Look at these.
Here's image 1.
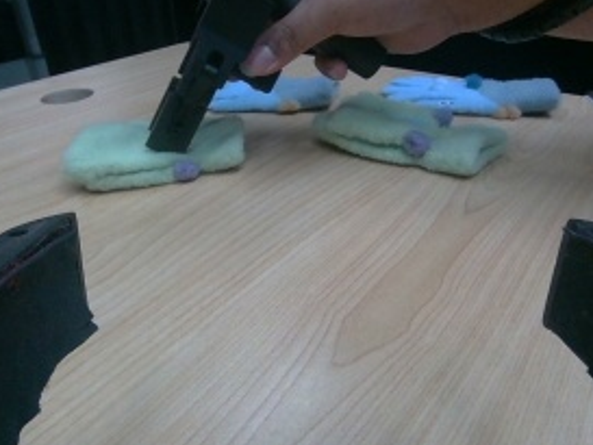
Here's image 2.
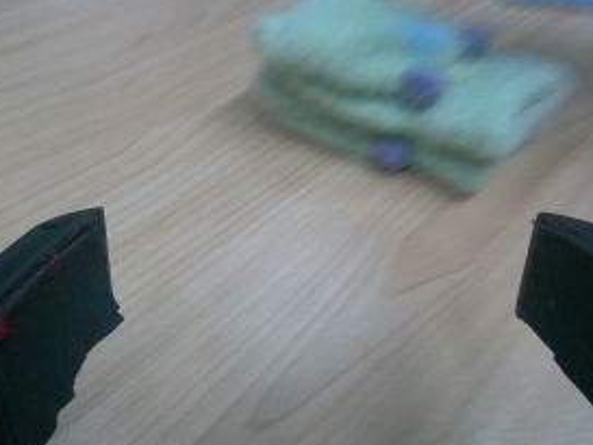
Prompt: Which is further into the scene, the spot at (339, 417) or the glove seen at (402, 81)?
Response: the glove seen at (402, 81)

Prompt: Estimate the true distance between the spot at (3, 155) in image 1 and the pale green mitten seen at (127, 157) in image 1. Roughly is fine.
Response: 13cm

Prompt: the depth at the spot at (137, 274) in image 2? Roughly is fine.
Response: 16cm

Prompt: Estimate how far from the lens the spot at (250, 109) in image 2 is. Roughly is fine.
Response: 23cm

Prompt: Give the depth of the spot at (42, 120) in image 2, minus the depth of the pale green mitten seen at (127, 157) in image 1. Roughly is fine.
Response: -6cm

